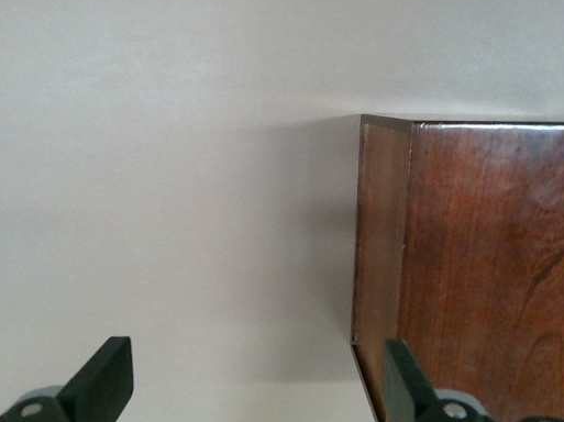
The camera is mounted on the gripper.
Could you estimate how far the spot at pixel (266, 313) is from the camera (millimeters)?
637
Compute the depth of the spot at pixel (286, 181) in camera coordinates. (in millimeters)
590
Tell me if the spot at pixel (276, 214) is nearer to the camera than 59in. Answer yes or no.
yes
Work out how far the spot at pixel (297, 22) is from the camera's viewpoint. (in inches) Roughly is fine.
21
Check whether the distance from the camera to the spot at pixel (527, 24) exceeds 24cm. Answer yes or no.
yes
